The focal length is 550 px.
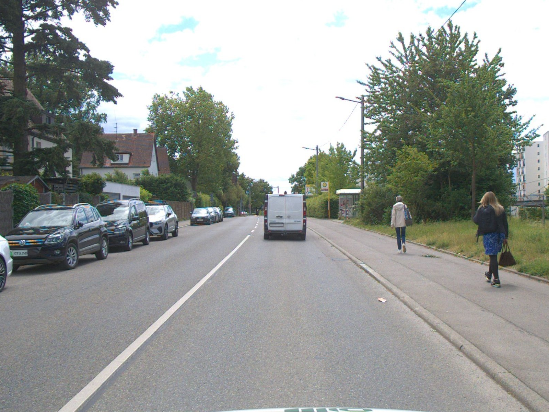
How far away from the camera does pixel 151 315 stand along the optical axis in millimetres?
7765

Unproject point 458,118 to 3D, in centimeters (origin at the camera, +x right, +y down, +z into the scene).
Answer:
(904, -409, 2684)

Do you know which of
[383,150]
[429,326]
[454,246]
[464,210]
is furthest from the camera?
[383,150]

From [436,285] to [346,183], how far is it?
50861mm

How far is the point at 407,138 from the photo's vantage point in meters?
34.3

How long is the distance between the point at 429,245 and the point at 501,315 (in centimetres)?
1165

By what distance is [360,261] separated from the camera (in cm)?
1456

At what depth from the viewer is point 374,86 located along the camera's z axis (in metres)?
39.6

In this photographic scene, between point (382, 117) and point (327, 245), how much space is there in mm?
22019

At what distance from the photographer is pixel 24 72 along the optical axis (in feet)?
101

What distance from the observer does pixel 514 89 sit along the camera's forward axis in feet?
121

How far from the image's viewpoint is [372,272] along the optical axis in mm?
12211

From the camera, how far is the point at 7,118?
1033 inches

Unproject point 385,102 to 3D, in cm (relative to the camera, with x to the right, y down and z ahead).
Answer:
(793, -702, 3915)

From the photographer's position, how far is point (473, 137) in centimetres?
2600

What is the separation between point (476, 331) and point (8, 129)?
2674 centimetres

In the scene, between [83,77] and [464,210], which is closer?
[83,77]

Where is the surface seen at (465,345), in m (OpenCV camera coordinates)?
(2.04, 1.42, 5.83)

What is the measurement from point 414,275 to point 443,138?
17.3 m

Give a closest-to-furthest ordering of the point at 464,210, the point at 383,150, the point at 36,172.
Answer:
the point at 36,172
the point at 464,210
the point at 383,150

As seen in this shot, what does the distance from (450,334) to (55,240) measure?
11010mm

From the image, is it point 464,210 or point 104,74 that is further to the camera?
point 464,210

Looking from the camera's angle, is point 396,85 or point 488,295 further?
point 396,85
